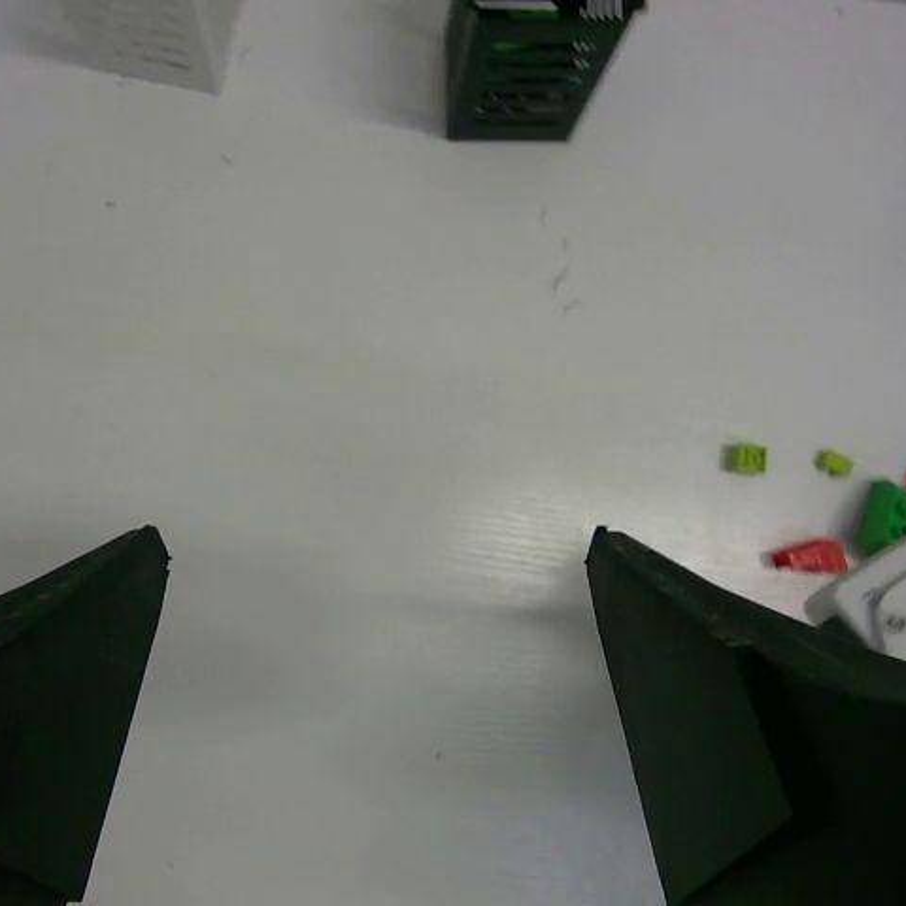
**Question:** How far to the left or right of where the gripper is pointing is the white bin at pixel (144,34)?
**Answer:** Left 0.129 metres.

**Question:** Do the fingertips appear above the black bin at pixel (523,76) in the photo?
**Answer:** No.

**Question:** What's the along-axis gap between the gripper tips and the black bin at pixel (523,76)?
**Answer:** Approximately 0.308 metres.

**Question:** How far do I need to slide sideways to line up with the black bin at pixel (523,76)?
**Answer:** Right 0.069 metres.

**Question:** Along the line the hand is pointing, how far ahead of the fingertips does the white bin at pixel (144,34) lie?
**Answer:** Approximately 0.338 metres.

